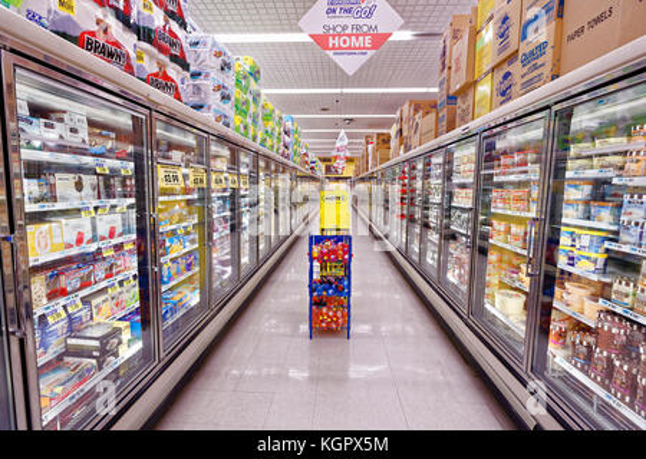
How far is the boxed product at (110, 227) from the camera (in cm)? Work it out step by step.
Edge pixels: (109, 214), (109, 240)
Physical size ≈ 16.4 cm
Size in the image = 240 - 214 = 26 px
Focal length ≈ 320 px
Depth = focal length · physical size / size in the image = 320 · 16.4 / 26 = 201.8 cm
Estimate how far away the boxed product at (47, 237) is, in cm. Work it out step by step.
Edge pixels: (27, 240), (62, 237)
Physical size ≈ 16.8 cm
Size in the image = √((62 - 27)² + (240 - 237)²) = 35 px
Depth = focal length · physical size / size in the image = 320 · 16.8 / 35 = 153.6 cm
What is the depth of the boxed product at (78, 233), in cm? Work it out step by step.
Edge pixels: (62, 232), (92, 232)
Physical size ≈ 16.6 cm
Size in the image = 92 - 62 = 30 px
Depth = focal length · physical size / size in the image = 320 · 16.6 / 30 = 177.1 cm
